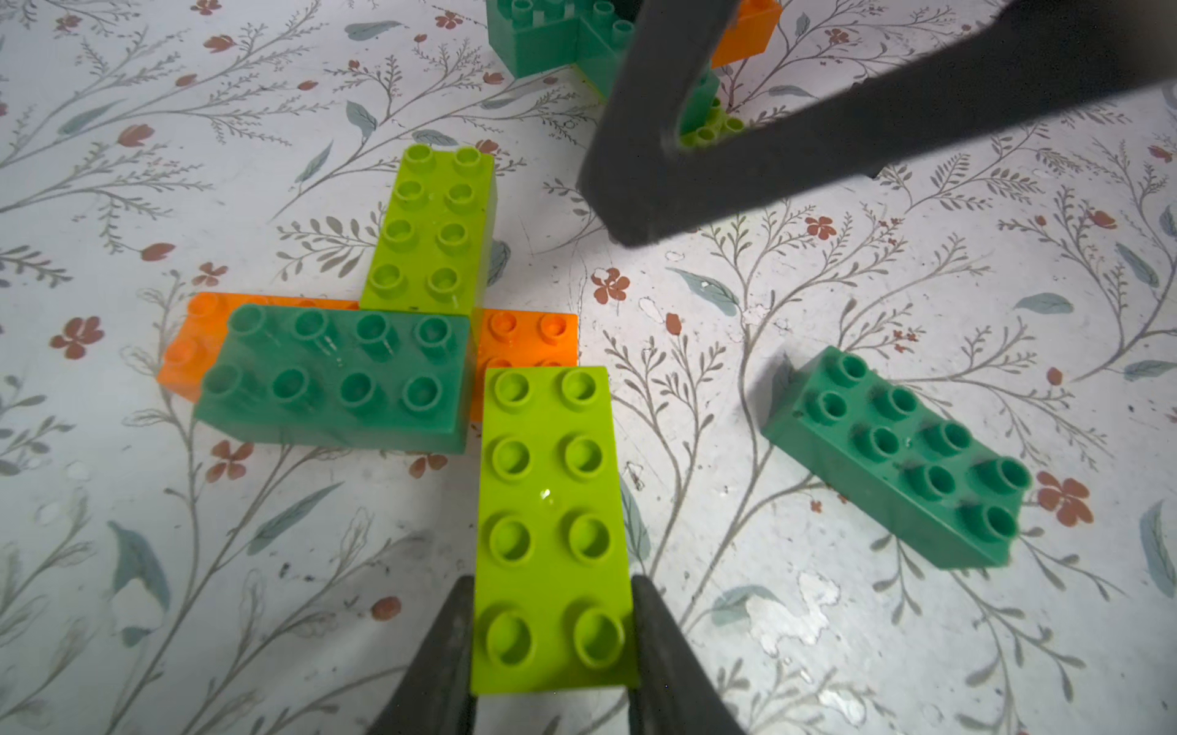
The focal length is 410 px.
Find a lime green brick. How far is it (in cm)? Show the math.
Location: (553, 601)
Edge pixels: (478, 532), (624, 525)
Apparent size = sqrt((624 - 478)**2 + (532 - 525)**2) = 146 px
Actual size ~ 3.0 cm
Depth = focal length * actual size / apparent size = 410 * 3.0 / 146 = 8.4 cm
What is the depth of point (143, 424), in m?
0.13
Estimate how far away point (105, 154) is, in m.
0.18
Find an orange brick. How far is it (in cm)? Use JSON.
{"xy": [194, 350], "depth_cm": 11.9}
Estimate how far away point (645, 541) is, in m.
0.12
